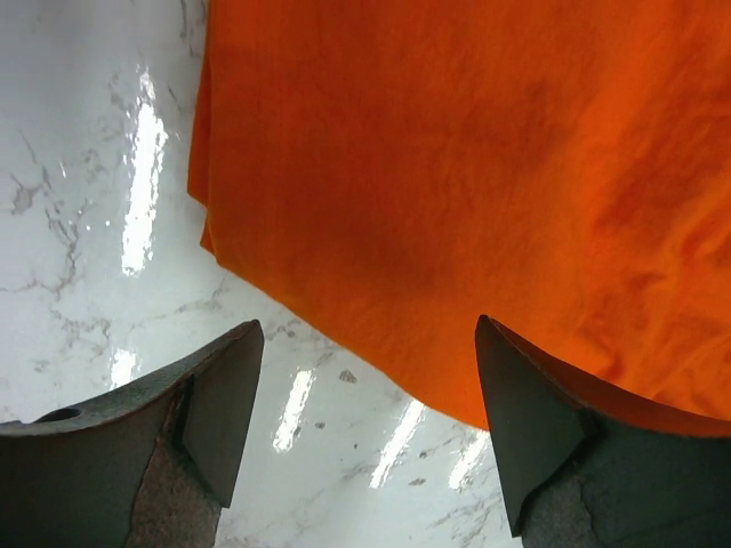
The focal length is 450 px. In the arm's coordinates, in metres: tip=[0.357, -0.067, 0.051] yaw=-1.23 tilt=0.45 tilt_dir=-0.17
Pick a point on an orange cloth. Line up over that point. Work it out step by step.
Orange cloth: pixel (457, 171)
Where the gripper would land: (351, 293)
Error right in the image ≈ 0.039 m
Error up in the image ≈ 0.044 m
Image right, in the arm's axes = (cos(yaw), sin(yaw)) = (cos(-1.23), sin(-1.23)) = (0.334, -0.942)
Image up, in the arm's axes = (-sin(yaw), cos(yaw)) = (0.942, 0.334)
Move = error right · image right + error up · image up = 0.039 · (0.334, -0.942) + 0.044 · (0.942, 0.334) = (0.054, -0.022) m
Target = tip + move = (0.357, -0.067) + (0.054, -0.022) = (0.411, -0.089) m
Distance to move = √(0.054² + (-0.022)²) = 0.058 m
Lined up to begin with (within 0.02 m)? 0.058 ≥ 0.02, so no
